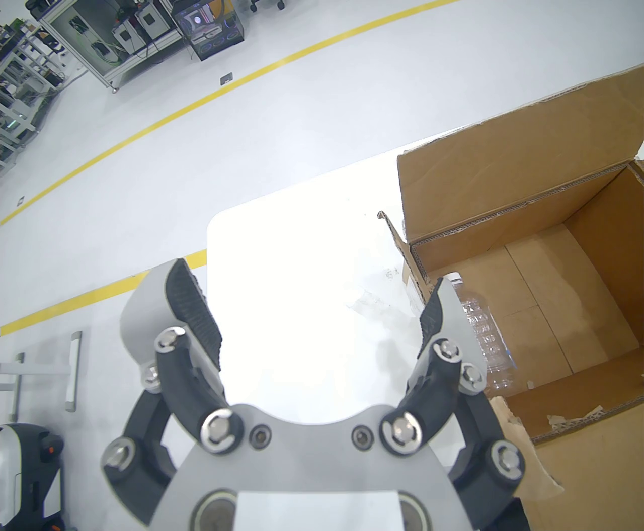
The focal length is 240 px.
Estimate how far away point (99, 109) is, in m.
2.501
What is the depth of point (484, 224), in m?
0.297
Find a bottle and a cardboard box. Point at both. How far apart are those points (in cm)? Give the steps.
Bottle: pixel (501, 367), depth ≈ 35.6 cm
Cardboard box: pixel (529, 201), depth ≈ 27.7 cm
Difference in the image plane ≈ 23.6 cm
Depth difference = 35.6 − 27.7 = 7.9 cm
Straight-line distance = √(difference in the image plane² + depth difference²) = √(23.6² + 7.9²) = 24.9 cm
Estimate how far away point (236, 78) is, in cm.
190.3
